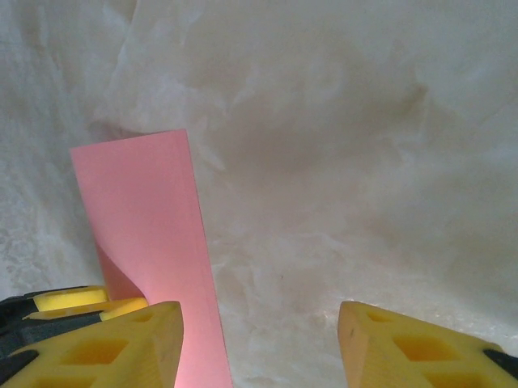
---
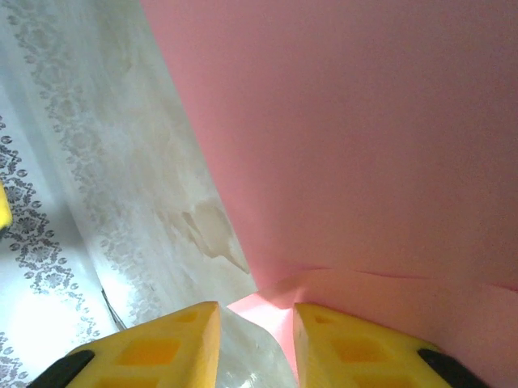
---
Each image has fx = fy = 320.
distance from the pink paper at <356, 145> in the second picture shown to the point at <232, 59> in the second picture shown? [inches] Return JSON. {"estimate_in": 1.6}
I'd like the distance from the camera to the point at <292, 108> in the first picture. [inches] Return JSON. {"estimate_in": 4.6}
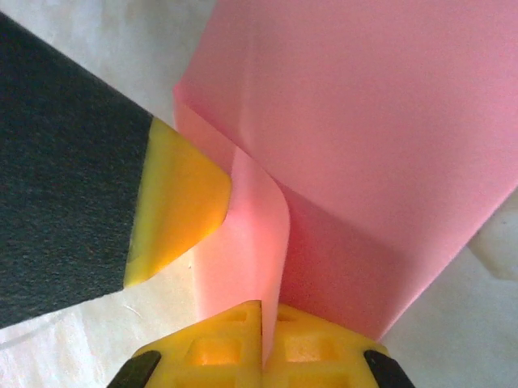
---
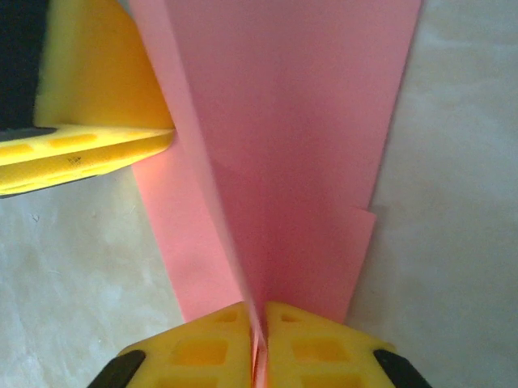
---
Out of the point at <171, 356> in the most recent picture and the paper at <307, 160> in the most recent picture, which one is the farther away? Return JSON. {"estimate": "paper at <307, 160> in the most recent picture"}
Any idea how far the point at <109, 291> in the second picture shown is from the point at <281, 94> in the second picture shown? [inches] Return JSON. {"estimate_in": 22.2}
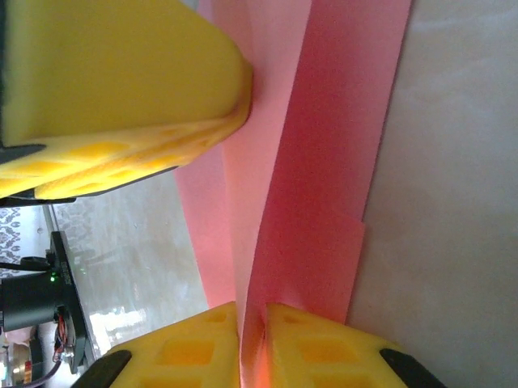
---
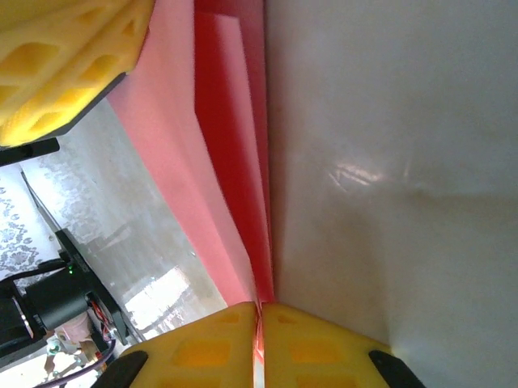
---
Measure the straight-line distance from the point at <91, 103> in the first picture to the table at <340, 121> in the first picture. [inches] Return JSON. {"estimate_in": 6.7}
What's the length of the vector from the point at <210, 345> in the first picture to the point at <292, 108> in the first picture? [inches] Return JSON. {"estimate_in": 5.7}
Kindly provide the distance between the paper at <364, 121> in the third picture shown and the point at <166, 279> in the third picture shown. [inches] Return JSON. {"estimate_in": 3.5}
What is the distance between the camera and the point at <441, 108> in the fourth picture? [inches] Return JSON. {"estimate_in": 3.0}
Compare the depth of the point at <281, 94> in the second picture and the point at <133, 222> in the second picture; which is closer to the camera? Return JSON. {"estimate": "point at <281, 94> in the second picture"}
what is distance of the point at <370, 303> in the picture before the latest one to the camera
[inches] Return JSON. {"estimate_in": 3.0}
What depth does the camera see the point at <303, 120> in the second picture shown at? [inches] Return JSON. {"estimate_in": 2.7}
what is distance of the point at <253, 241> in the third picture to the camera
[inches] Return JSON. {"estimate_in": 3.8}
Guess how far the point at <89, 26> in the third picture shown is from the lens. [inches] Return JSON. {"estimate_in": 5.7}
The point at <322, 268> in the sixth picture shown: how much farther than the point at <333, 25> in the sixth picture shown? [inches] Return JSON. {"estimate_in": 0.9}
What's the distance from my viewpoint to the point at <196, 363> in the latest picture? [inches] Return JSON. {"estimate_in": 2.5}
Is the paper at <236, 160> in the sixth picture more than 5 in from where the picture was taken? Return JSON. {"estimate": false}
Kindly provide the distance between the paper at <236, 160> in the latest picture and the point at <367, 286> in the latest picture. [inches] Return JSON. {"estimate_in": 1.5}
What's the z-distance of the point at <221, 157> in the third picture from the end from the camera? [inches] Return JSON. {"estimate_in": 4.1}
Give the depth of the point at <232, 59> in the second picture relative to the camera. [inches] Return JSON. {"estimate_in": 3.2}
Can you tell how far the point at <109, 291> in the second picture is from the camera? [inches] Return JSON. {"estimate_in": 21.2}
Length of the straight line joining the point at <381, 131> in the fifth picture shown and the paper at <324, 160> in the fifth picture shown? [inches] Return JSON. {"estimate_in": 0.6}
